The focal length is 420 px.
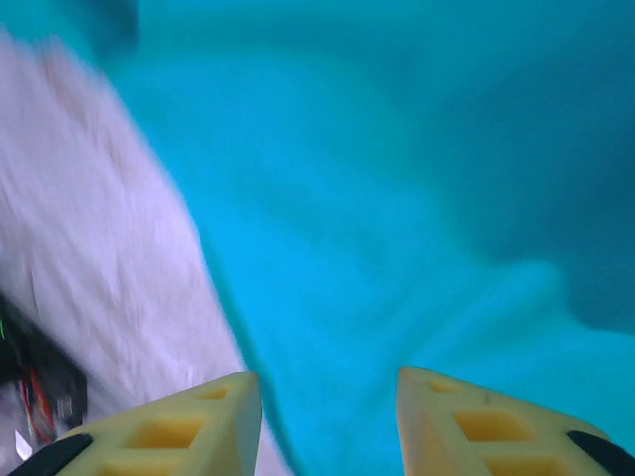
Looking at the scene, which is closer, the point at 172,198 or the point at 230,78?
the point at 230,78

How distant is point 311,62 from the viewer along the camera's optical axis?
0.15 m

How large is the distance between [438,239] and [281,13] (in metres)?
0.10

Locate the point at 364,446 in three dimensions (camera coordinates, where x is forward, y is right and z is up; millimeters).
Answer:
(183, 21, -92)

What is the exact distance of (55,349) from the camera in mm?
346

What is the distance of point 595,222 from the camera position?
0.11 meters

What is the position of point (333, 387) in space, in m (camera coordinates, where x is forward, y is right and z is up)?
(0.185, 0.007, -0.066)

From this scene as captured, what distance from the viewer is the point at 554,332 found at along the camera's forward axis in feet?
0.42

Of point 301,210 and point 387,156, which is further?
point 301,210

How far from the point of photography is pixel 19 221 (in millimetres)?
331

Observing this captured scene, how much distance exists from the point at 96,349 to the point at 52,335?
0.07 meters

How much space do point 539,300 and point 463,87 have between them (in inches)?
2.72

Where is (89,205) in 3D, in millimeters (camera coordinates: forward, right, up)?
(265, -145, 21)

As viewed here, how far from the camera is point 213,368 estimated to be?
23.2cm

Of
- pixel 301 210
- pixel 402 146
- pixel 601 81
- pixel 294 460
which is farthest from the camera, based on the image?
pixel 294 460

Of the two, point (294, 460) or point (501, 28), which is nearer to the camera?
point (501, 28)

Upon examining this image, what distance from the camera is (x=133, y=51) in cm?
20.3

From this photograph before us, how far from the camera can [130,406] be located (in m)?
0.30

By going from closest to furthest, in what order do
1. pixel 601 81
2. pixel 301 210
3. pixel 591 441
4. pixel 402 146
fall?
pixel 591 441 < pixel 601 81 < pixel 402 146 < pixel 301 210

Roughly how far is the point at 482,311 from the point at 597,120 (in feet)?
0.22

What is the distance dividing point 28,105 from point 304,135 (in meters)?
0.23

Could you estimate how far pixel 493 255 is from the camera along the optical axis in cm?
13.1

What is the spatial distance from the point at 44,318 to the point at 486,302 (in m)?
0.36
